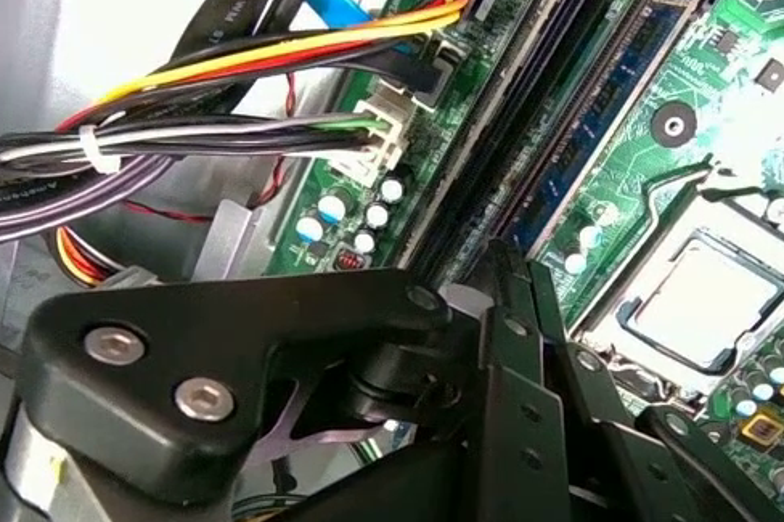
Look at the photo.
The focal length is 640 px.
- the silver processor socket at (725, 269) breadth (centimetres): 6.4
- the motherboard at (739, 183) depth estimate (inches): 6.8
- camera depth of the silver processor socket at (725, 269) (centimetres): 18.2
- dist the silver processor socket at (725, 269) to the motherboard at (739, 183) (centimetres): 2.4
